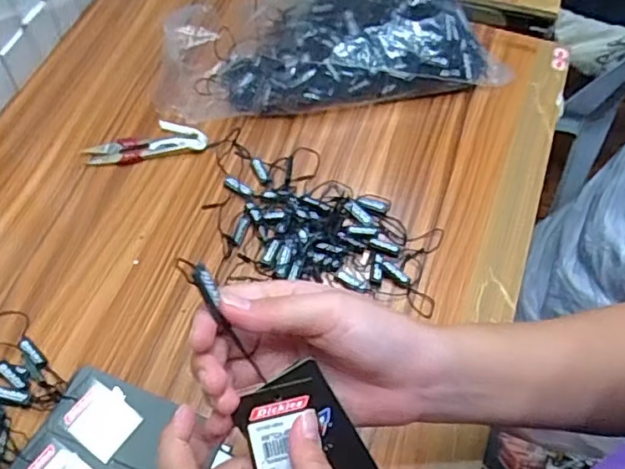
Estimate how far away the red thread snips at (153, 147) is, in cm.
52.0
